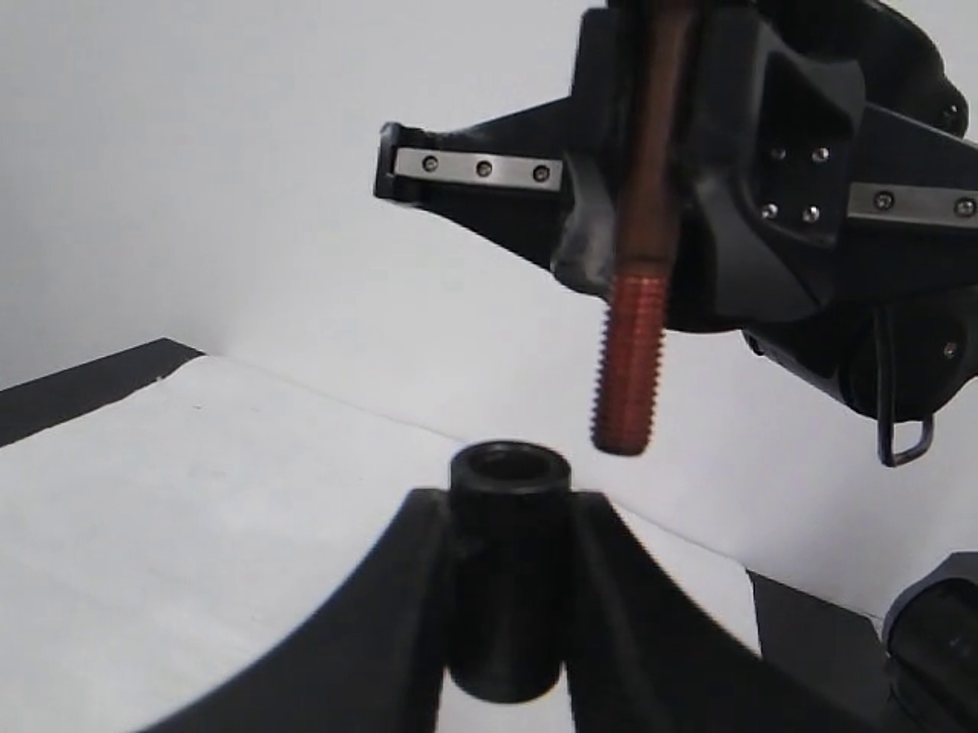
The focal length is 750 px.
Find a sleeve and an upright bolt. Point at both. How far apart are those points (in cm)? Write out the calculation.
Sleeve: pixel (508, 587), depth: about 10.1 cm
Upright bolt: pixel (630, 351), depth: about 11.0 cm
Difference in the image plane: about 3.6 cm
Depth difference = 11.0 - 10.1 = 0.9 cm
Straight-line distance = sqrt(difference in the image plane^2 + depth difference^2) = sqrt(3.6^2 + 0.9^2) = 3.7 cm
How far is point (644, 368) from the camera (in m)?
0.110
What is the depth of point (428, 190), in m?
0.195
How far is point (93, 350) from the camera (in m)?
0.857
